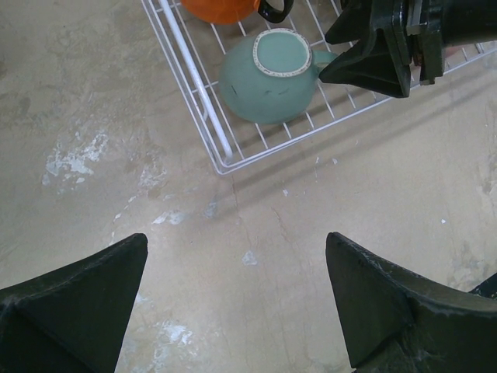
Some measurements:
Estimate how far from the lens the light blue mug seen at x=268, y=74 is. Round it. Spell it out. Twenty-five centimetres.
What is the true 3D distance from the rack seen at x=194, y=44 to the light blue mug seen at x=268, y=74? Round it. Spell it out. Fourteen centimetres.
Ignore everything else; how wide is the light blue mug seen at x=268, y=74? Round it. Spell it out. Eight centimetres.
